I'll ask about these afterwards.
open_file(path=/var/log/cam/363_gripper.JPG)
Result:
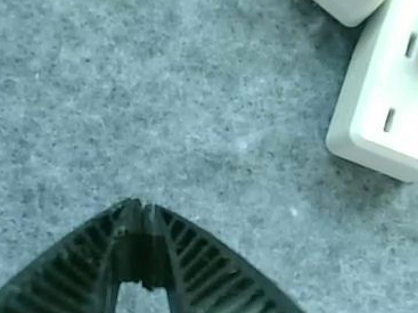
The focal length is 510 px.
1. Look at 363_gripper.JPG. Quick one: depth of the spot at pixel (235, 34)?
14.8 cm
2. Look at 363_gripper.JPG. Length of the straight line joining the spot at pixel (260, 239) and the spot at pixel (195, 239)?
3.6 cm
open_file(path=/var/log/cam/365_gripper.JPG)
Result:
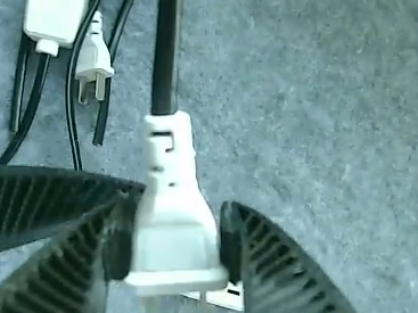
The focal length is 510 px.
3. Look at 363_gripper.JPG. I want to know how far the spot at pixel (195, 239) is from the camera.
11.2 cm
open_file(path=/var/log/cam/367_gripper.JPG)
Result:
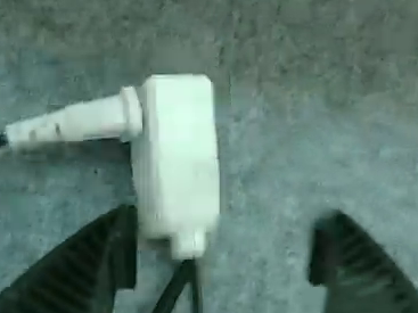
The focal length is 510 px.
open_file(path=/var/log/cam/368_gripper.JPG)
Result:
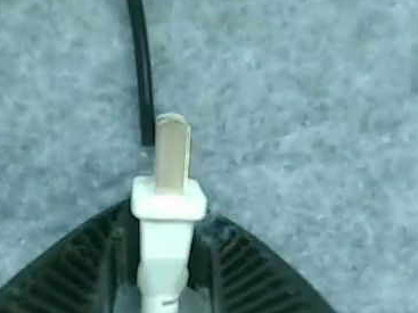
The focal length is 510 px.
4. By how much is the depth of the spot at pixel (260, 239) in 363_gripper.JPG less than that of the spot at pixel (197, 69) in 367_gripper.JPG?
7.0 cm
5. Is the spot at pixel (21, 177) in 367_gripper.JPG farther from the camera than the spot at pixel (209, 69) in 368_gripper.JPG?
yes
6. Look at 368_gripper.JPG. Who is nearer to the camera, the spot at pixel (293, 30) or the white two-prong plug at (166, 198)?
the white two-prong plug at (166, 198)
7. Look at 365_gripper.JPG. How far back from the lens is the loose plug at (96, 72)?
28.0 cm
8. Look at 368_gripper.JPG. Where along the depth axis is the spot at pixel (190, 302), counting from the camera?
15.5 cm
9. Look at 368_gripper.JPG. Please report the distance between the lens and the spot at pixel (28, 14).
14.3 cm
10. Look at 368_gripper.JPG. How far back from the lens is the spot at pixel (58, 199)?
15.0 cm
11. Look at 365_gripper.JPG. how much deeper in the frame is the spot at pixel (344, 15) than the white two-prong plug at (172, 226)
19.8 cm
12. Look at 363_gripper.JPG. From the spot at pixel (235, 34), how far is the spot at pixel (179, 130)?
3.3 cm
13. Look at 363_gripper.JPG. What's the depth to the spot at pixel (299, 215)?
14.5 cm
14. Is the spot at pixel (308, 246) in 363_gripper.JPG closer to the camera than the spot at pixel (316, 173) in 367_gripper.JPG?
yes
